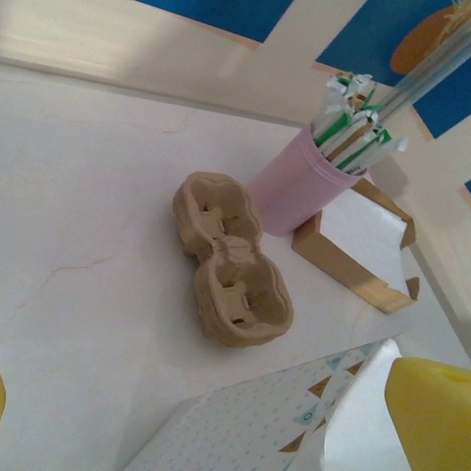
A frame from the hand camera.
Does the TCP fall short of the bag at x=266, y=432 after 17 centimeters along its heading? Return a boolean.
False
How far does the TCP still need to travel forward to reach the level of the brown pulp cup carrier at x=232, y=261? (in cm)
31.7 centimeters
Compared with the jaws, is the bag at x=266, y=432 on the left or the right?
Right
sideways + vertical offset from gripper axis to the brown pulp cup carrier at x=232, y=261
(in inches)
Right by 1.8 inches, then down by 5.8 inches
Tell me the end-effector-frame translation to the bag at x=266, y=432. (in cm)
Right by 3.9 centimeters, then down by 10.9 centimeters, then forward by 6.8 centimeters
